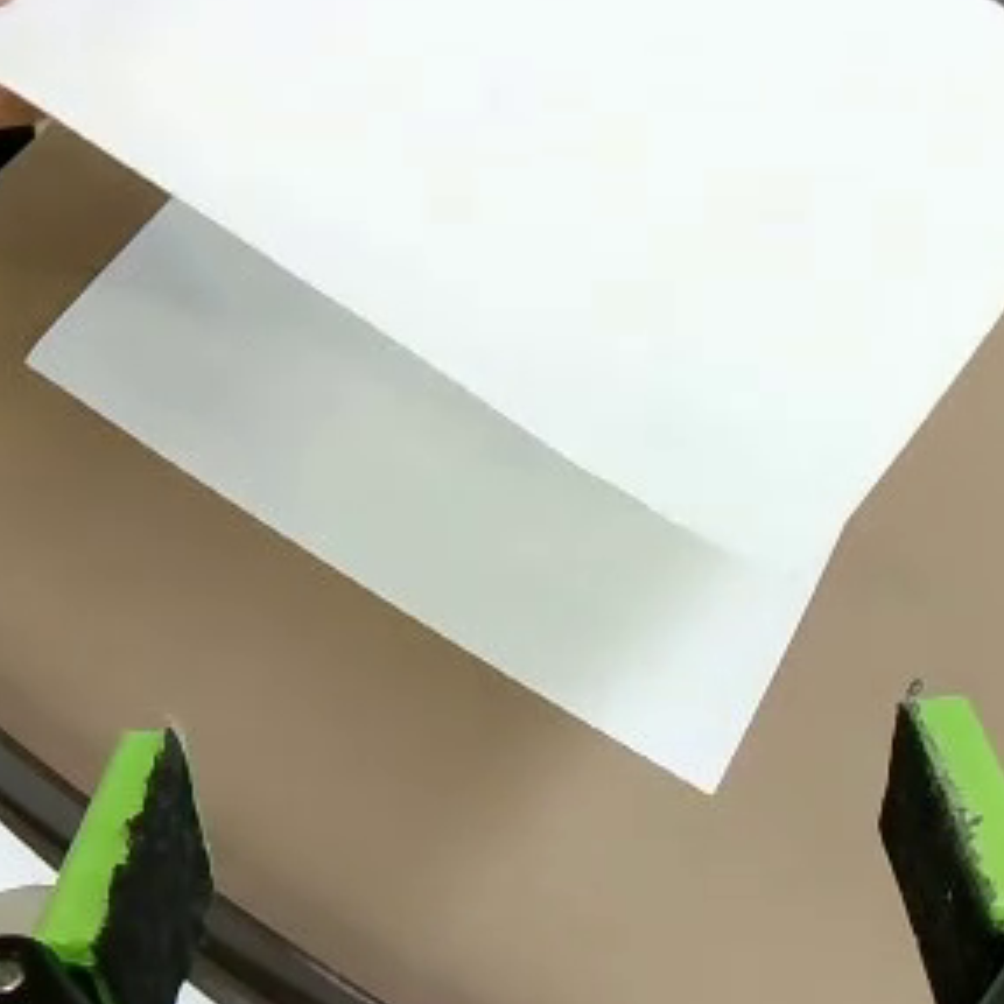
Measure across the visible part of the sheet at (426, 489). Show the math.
Physical size ≈ 29.4 cm
Edges: (79, 304), (771, 673)
Size in pixels = sqrt((771 - 79)^2 + (673 - 304)^2) = 784 px
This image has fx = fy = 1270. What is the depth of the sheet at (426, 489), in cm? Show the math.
Depth = focal length * physical size / size in pixels = 1270 * 29.4 / 784 = 47.6 cm
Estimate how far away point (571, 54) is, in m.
0.332
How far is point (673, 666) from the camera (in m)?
0.439
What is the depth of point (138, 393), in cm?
45.6
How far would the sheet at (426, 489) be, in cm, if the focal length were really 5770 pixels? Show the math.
Depth = focal length * physical size / size in pixels = 5770 * 29.4 / 784 = 216.4 cm
